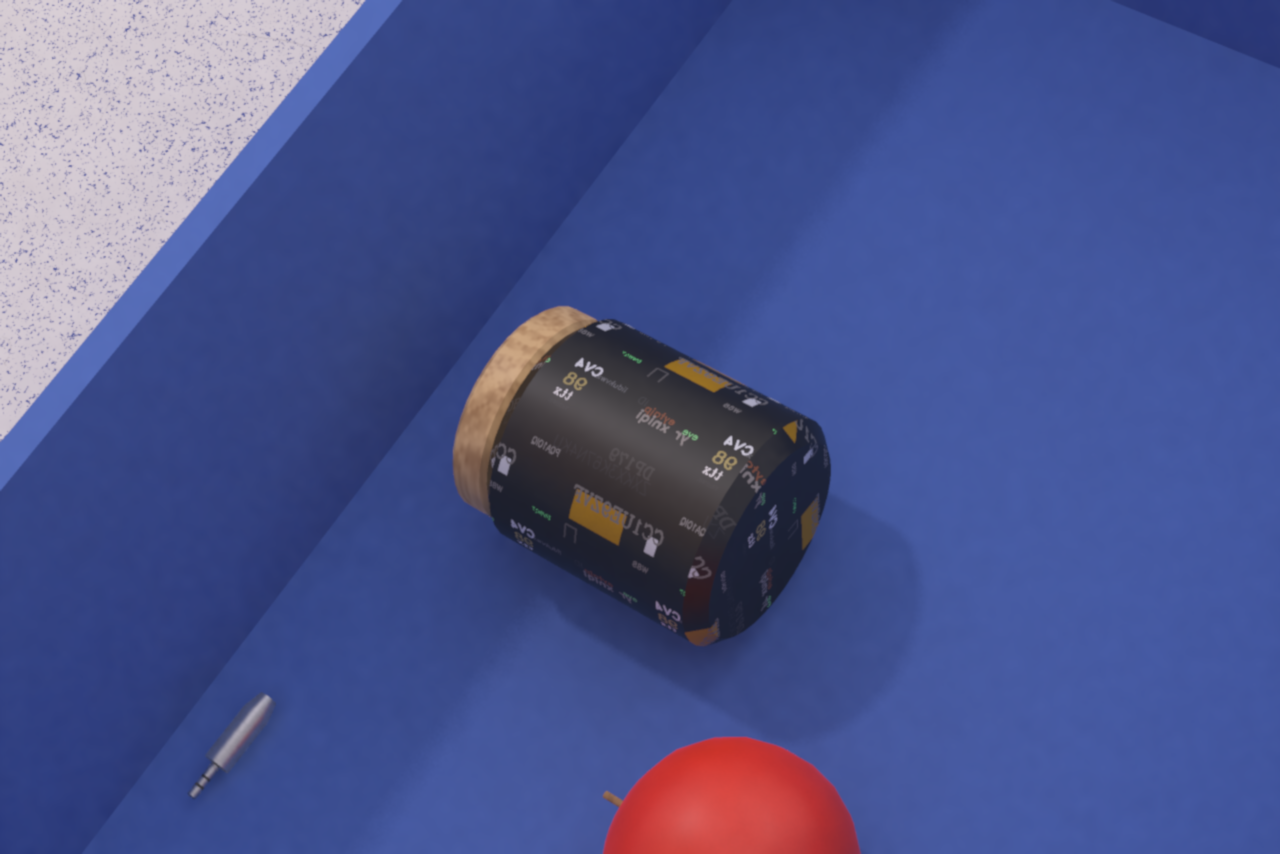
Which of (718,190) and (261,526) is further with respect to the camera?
(718,190)

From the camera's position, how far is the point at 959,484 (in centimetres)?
82.6

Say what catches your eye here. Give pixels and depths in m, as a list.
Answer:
- plug [235, 739]: 0.821 m

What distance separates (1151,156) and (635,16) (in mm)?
197

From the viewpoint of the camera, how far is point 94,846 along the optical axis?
823 mm

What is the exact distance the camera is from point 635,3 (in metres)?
0.881

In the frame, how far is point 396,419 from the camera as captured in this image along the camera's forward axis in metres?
0.870

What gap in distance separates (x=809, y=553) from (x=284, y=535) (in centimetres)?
18.5

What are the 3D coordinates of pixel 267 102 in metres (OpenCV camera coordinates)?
(-0.151, -0.132, 0.968)

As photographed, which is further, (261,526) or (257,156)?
(261,526)

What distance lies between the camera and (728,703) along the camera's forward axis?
2.637ft

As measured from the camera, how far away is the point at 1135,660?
784 mm

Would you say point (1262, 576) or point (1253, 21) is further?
point (1253, 21)

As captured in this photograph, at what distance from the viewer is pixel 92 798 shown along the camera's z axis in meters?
0.813

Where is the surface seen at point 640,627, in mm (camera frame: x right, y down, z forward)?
(0, 69, 823)

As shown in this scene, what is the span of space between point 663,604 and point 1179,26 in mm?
314

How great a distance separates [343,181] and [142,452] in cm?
10.9

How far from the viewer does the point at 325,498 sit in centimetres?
85.3
